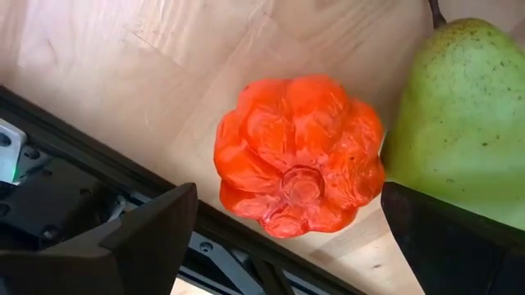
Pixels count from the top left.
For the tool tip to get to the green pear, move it 6.2 centimetres right, 3.3 centimetres up and 0.6 centimetres back.
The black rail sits 13.9 centimetres from the gripper's fingertips.
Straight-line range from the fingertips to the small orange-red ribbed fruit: 2.3 centimetres.
